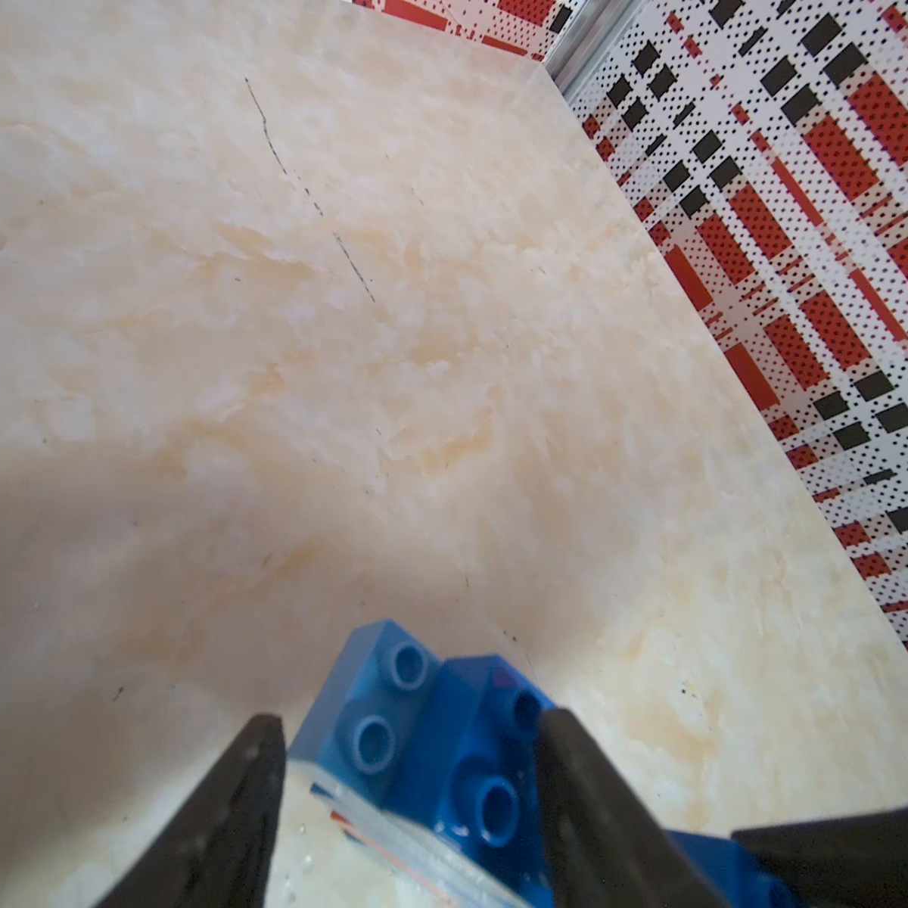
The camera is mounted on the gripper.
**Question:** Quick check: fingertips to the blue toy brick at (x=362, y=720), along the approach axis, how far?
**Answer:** approximately 0.7 centimetres

